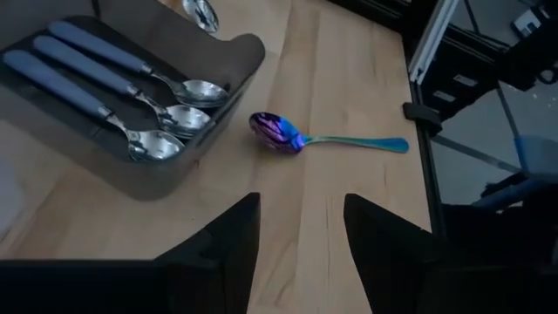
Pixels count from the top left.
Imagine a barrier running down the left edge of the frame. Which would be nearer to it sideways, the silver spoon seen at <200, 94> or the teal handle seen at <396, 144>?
the silver spoon
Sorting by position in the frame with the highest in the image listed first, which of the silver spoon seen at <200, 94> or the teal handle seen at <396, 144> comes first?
the silver spoon
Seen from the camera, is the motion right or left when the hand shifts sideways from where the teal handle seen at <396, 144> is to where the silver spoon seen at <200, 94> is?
left
